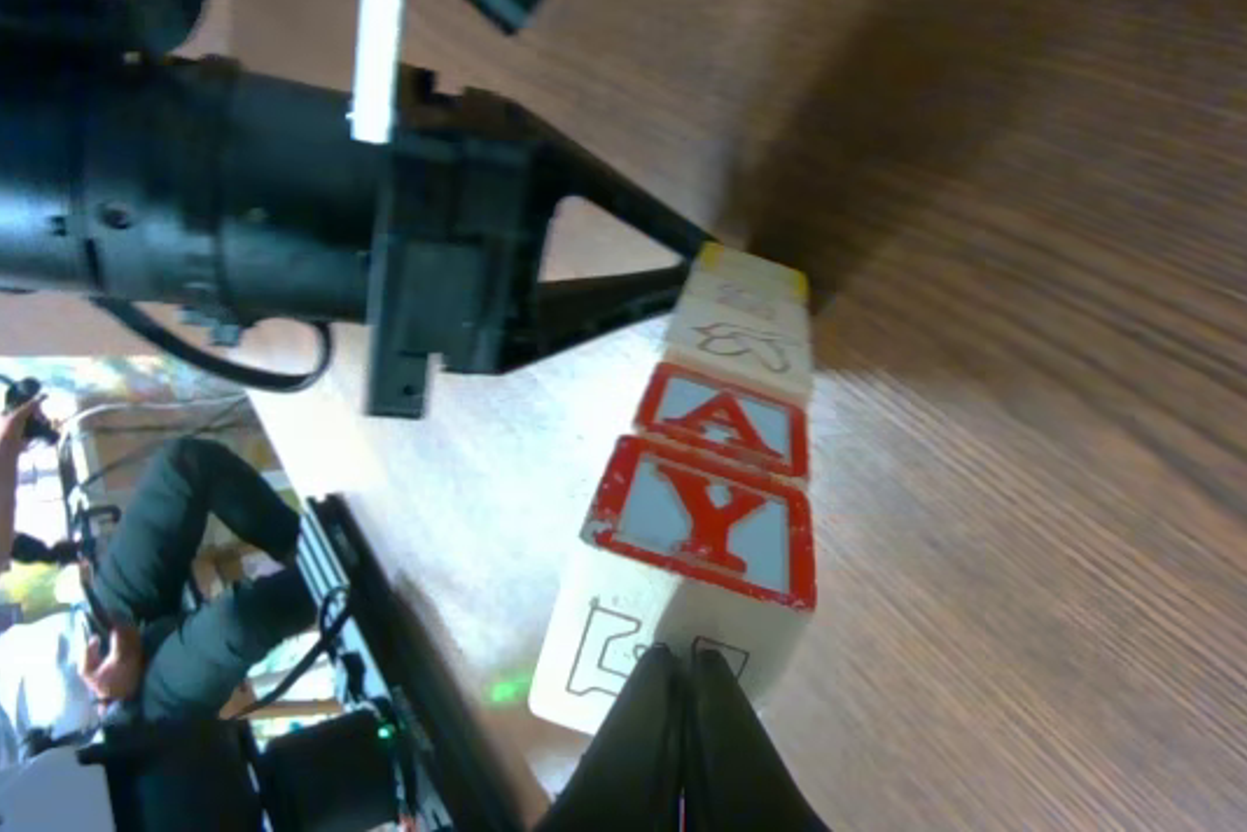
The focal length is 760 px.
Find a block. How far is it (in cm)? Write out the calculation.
Position in the image: (694, 576)
Edges: (568, 569), (795, 642)
Size in the image = sqrt((795 - 568)^2 + (642 - 569)^2) = 238 px
Real size: about 3.0 cm
Distance from the camera = focal length * real size / size in the image = 760 * 3.0 / 238 = 9.6 cm
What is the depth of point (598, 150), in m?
0.288
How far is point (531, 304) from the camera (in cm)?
20.8
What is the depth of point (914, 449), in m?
0.200
